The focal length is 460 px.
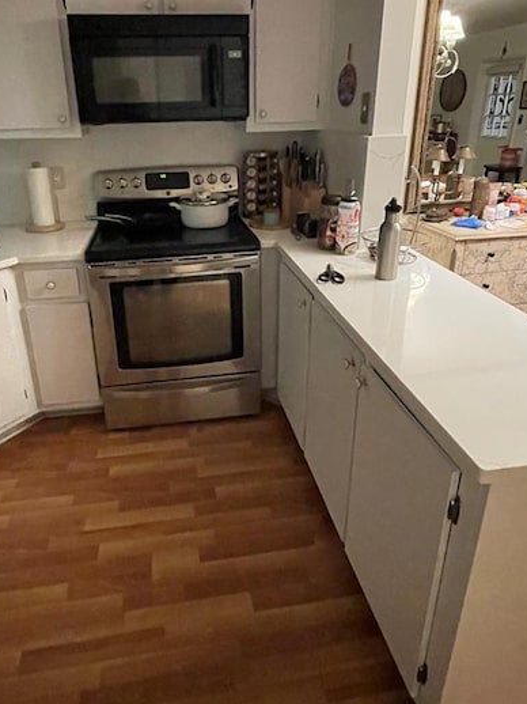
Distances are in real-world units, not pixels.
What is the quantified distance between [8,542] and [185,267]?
1266 millimetres

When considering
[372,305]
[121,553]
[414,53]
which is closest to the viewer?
[372,305]

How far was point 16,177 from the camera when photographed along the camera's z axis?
2248 millimetres

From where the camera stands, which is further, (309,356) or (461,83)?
(461,83)

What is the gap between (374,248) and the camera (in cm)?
188

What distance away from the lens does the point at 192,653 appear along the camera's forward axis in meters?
1.53

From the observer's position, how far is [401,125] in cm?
188

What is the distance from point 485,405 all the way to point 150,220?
1.83m

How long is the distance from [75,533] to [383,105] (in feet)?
6.87

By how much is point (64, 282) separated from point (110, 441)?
81cm

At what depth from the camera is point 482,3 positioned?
222cm

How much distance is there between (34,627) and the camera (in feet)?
5.11

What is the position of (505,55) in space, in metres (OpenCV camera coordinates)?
(1.29, -1.61, 2.36)

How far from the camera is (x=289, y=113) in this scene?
2.15 m

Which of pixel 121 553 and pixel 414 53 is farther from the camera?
pixel 414 53

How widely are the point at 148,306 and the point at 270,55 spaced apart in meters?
1.33

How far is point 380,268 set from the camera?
1.69 m

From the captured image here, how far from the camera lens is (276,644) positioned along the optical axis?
5.15ft

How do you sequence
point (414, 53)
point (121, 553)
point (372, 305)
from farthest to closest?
point (414, 53) > point (121, 553) > point (372, 305)

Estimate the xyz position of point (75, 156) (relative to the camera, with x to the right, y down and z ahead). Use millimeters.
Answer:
(-1020, -1061, 2256)

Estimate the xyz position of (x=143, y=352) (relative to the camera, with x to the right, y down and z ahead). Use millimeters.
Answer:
(-577, -18, 2160)

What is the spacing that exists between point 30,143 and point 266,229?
134cm
